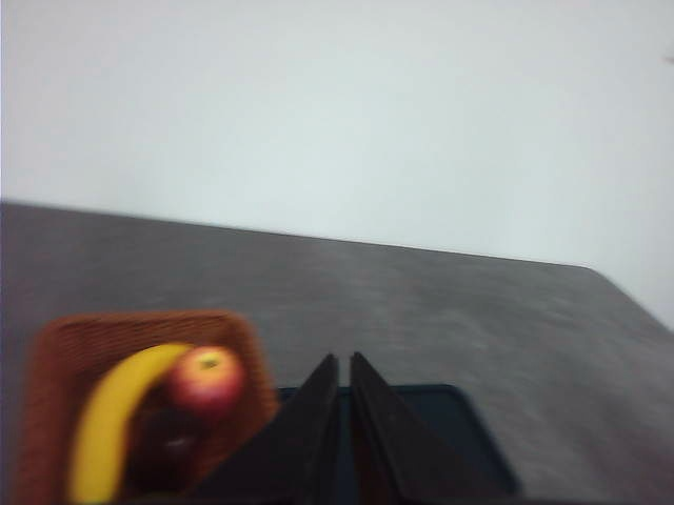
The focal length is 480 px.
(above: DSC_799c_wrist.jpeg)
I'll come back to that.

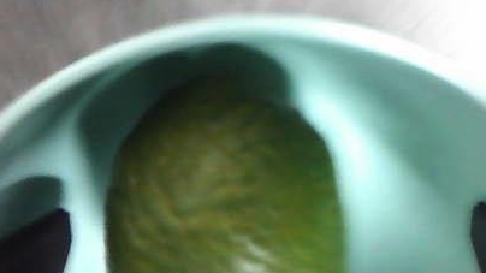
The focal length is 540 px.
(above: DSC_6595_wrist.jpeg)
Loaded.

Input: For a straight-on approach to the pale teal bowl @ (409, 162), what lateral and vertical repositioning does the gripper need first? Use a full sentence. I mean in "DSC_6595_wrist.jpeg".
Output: Aiming the tool tip at the pale teal bowl @ (409, 162) without moving forward requires 3.5 cm to the right and 0.1 cm up.
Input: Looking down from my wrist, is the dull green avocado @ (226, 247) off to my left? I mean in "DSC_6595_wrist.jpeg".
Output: Yes.
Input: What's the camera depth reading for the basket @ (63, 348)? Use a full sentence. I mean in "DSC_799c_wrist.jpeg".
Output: From the lens, the basket @ (63, 348) is about 43.7 cm away.
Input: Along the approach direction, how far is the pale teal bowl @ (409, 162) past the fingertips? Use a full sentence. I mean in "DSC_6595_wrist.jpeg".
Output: Ignoring sideways offset, the pale teal bowl @ (409, 162) is ahead of the fingertips along the gripper's axis by 2.5 cm.
